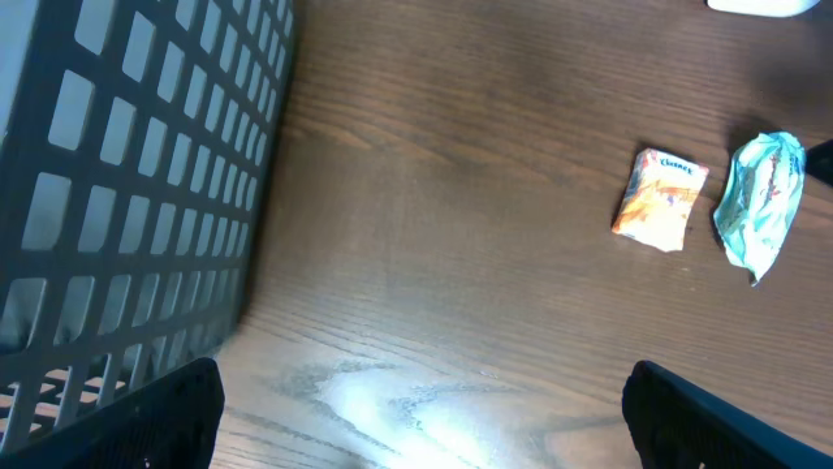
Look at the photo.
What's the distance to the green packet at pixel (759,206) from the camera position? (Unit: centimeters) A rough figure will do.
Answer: 33
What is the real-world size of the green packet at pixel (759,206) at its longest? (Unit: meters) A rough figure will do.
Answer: 0.11
